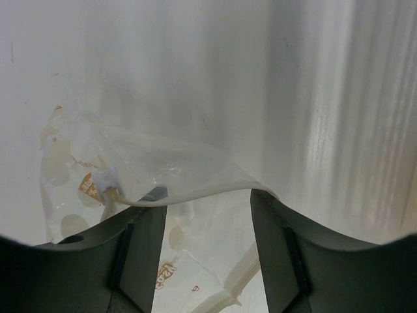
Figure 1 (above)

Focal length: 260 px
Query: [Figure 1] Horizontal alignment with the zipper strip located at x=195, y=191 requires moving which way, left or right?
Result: left
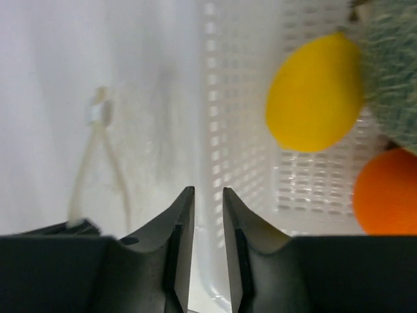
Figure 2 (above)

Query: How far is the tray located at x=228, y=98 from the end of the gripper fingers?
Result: 136 millimeters
